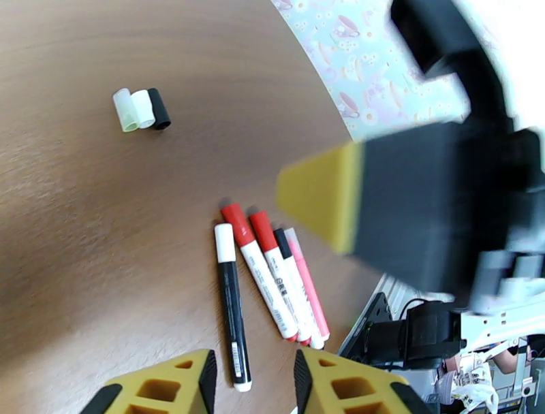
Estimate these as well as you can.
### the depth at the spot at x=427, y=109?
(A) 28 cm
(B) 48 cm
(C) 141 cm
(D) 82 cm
B

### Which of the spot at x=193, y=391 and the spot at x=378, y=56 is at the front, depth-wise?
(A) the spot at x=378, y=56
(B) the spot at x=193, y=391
B

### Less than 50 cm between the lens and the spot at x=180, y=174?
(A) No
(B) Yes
B

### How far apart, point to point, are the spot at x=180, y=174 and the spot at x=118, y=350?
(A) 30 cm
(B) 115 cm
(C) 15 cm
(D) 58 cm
C

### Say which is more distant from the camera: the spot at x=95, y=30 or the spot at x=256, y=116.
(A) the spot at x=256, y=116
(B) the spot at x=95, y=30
A

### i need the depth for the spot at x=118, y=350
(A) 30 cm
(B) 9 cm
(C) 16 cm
C

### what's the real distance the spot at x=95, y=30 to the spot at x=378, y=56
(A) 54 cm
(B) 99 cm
A

